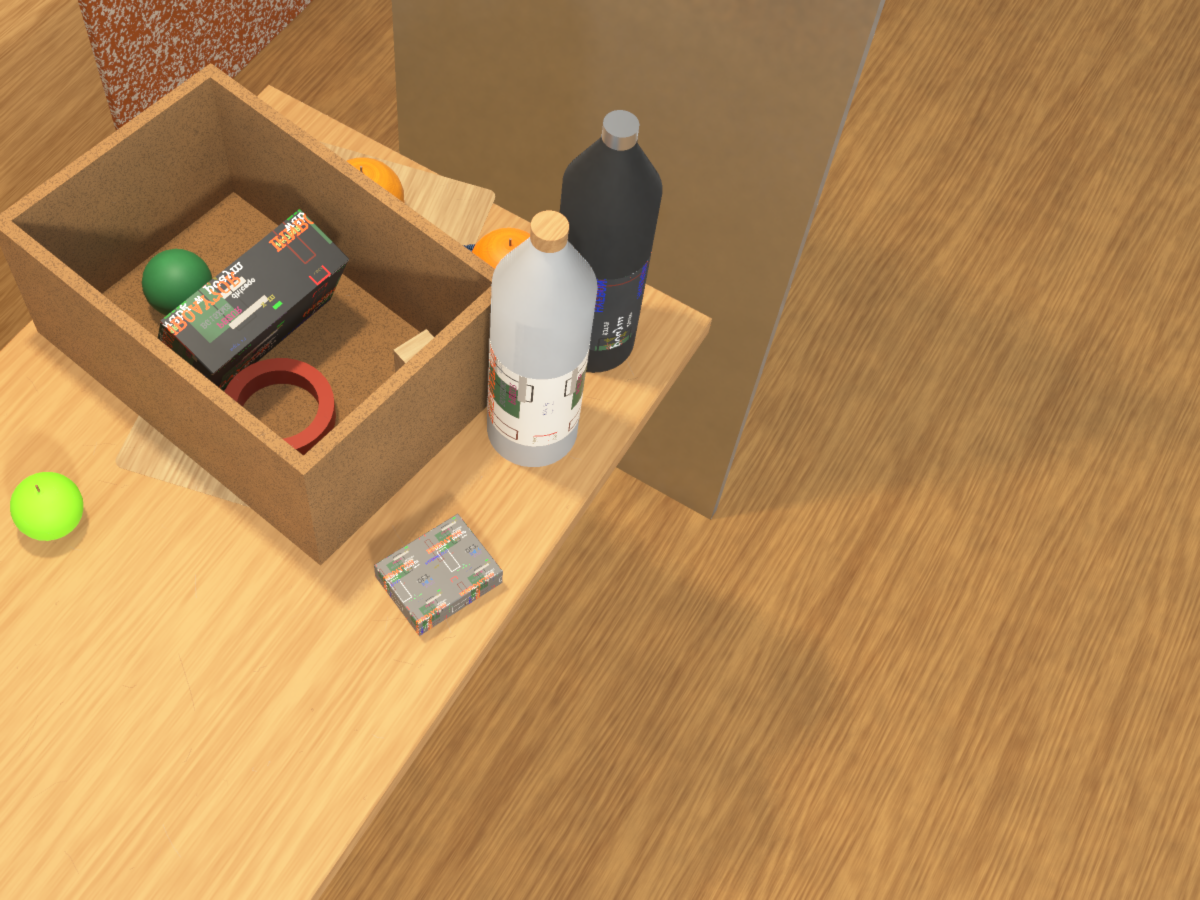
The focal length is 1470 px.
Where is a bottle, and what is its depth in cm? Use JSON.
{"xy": [539, 345], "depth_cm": 121.9}
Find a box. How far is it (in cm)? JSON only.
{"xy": [255, 301], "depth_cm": 133.6}
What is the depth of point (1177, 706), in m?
2.254
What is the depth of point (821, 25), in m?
1.466
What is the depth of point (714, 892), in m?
2.053
